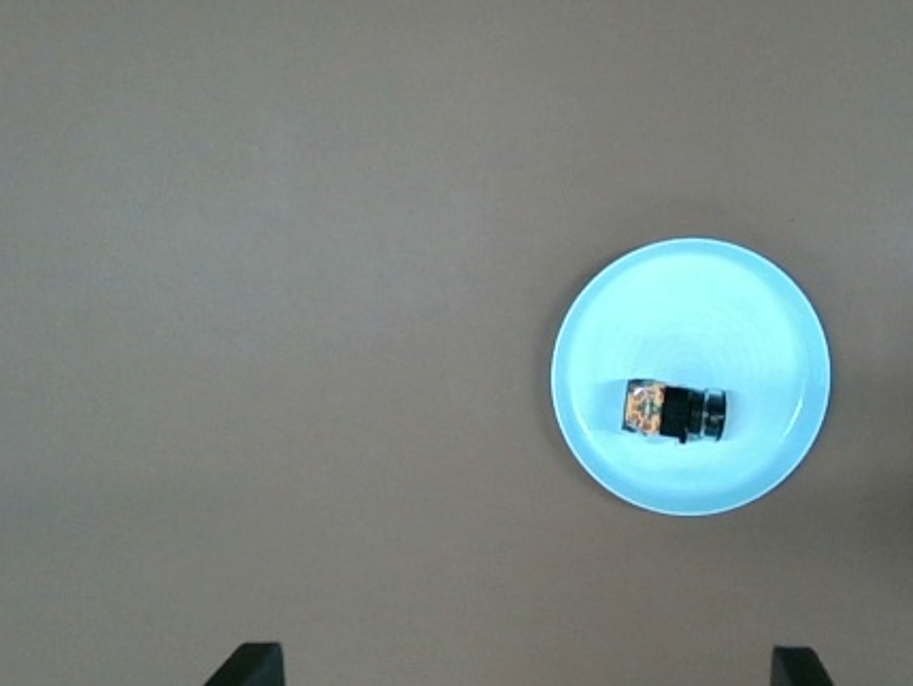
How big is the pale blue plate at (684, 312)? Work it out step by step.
True span ~ 18.6 cm
Opposite edges: (552, 377), (828, 377)
Span in the image = 828 - 552 = 276 px
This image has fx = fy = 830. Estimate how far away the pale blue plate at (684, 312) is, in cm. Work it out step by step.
Depth = focal length * true span / span in the image = 830 * 18.6 / 276 = 55.9 cm
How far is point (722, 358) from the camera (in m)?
0.565
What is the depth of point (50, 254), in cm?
57.2
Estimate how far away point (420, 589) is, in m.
0.587
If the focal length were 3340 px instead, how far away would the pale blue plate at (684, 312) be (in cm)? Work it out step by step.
Depth = focal length * true span / span in the image = 3340 * 18.6 / 276 = 225.1 cm
